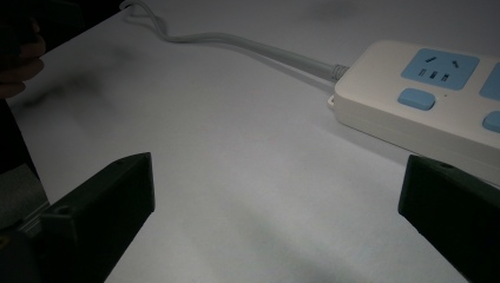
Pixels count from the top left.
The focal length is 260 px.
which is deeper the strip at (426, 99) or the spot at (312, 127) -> the spot at (312, 127)
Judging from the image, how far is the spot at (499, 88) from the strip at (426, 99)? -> 3.6 centimeters
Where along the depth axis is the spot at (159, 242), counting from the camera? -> 17.2 centimeters
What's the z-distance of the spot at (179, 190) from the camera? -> 19.4 centimeters
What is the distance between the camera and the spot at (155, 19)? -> 41.4 centimeters
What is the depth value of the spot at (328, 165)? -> 17.2 centimeters
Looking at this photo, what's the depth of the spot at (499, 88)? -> 14.1 centimeters
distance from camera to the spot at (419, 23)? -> 23.8 centimeters
